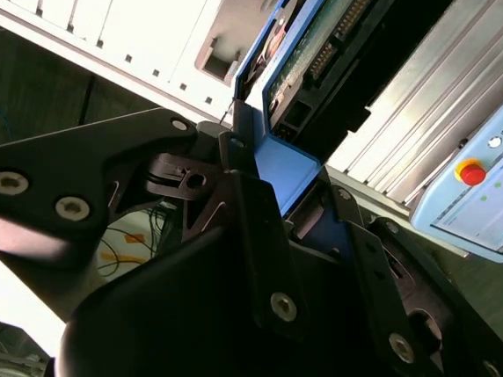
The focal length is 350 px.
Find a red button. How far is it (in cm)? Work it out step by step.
Pixel: (472, 174)
Edge pixels: (464, 183), (480, 167)
Apparent size = √((480 − 464)² + (183 − 167)²) = 23 px
Actual size ≈ 2.9 cm
Distance from the camera = focal length × actual size / apparent size = 350 × 2.9 / 23 = 44.1 cm
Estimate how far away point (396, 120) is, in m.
0.49
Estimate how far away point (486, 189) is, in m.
0.51
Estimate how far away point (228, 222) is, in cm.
8.7
